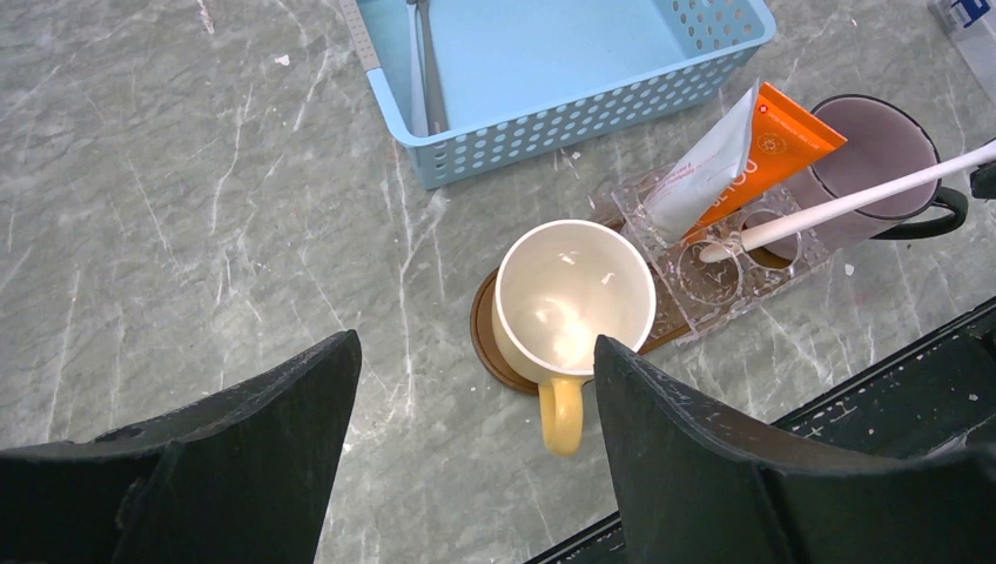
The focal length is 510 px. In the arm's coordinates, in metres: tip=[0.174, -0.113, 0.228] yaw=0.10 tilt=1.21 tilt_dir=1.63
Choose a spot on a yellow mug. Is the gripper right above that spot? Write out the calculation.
Yellow mug: at (576, 294)
Going straight down, the gripper lands at: (453, 408)
Offset right in the picture ≈ 0.073 m
Offset up in the picture ≈ 0.067 m
Picture right, in the arm's axes = (cos(yaw), sin(yaw)) = (cos(0.10), sin(0.10)) = (0.995, 0.100)
Picture up, in the arm's axes = (-sin(yaw), cos(yaw)) = (-0.100, 0.995)
Move = offset right × picture right + offset up × picture up = 0.073 × (0.995, 0.100) + 0.067 × (-0.100, 0.995) = (0.066, 0.074) m
New position = tip + move = (0.174, -0.113) + (0.066, 0.074) = (0.240, -0.039) m
Length of the move = √(0.066² + 0.074²) = 0.099 m
Lined up (within 0.02 m)? 0.099 ≥ 0.02, so no
